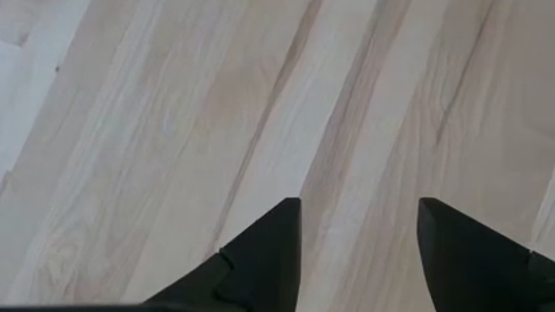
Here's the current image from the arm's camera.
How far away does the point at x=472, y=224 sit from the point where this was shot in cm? approximately 8.5 cm
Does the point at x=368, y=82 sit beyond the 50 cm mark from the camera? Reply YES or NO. NO
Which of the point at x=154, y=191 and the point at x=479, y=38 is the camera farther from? the point at x=154, y=191
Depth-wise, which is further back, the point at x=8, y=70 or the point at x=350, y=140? the point at x=8, y=70
